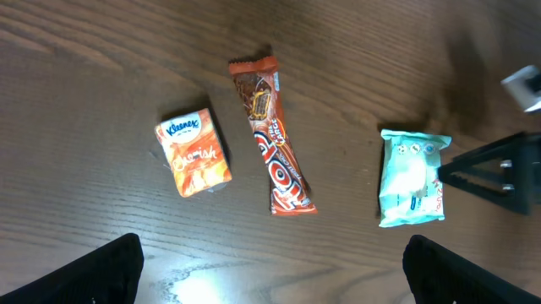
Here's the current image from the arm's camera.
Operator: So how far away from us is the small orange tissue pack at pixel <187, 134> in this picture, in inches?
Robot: 10.1 in.
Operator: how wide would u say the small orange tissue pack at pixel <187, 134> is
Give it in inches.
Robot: That'd be about 2.0 in.
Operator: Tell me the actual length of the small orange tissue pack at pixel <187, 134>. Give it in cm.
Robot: Looks like 7.3 cm.
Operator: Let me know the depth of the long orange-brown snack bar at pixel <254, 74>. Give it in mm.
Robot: Approximately 278 mm.
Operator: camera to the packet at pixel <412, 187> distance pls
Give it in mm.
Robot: I'd estimate 333 mm.
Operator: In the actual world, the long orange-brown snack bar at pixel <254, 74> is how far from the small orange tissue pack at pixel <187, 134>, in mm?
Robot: Roughly 90 mm in a straight line.
